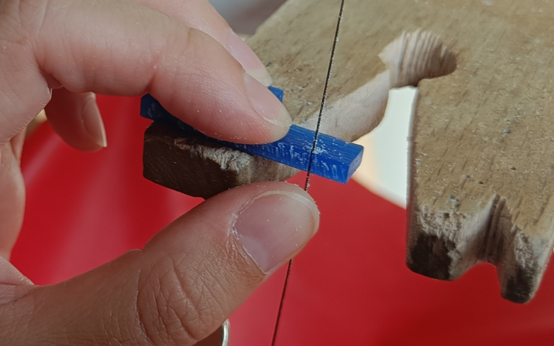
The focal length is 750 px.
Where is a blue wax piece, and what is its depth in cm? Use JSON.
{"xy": [286, 147], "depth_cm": 13.1}
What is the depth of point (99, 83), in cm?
13.9
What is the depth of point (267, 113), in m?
0.130
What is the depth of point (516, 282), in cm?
12.1
